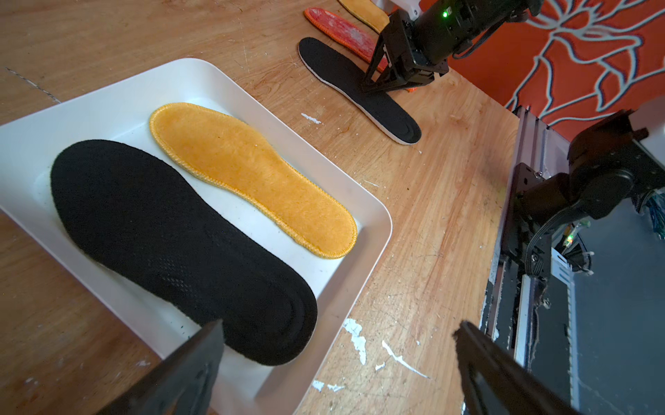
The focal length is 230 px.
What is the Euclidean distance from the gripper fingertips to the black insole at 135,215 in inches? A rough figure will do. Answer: 7 in
